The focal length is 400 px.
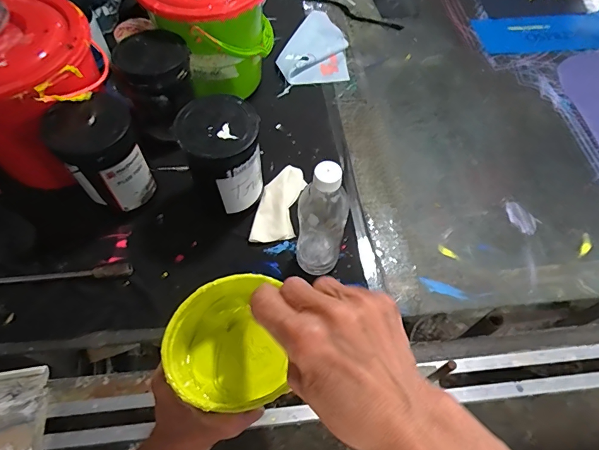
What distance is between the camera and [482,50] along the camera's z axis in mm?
800

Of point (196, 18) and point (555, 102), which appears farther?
point (555, 102)

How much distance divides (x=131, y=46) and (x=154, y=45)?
0.034 m

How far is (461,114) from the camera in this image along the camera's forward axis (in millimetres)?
725

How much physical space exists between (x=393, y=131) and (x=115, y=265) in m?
0.500

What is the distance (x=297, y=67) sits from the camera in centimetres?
75.1

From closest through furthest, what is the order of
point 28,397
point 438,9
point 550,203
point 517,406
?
1. point 28,397
2. point 550,203
3. point 438,9
4. point 517,406

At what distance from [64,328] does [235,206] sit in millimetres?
280

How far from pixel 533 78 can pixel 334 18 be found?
0.404 meters

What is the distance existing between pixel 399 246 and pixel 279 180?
20.9 centimetres

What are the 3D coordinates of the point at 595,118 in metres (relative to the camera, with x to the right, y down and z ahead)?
(0.533, -0.191, 0.725)

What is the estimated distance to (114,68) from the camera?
0.585 meters

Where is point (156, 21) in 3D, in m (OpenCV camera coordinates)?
(-0.207, -0.294, 0.581)

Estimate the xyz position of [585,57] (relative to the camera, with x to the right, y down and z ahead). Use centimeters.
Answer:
(56.5, -33.1, 79.6)

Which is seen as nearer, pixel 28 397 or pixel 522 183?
pixel 28 397

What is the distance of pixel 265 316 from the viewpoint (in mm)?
240

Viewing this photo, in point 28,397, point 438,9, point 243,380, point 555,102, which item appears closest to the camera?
point 243,380

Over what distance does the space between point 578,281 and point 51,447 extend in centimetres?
70.1

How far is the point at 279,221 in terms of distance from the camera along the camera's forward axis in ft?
1.991

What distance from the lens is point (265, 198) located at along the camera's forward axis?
2.034ft

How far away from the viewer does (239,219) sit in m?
0.613

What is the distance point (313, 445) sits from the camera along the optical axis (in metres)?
1.121

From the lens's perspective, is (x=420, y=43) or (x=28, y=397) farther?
(x=420, y=43)
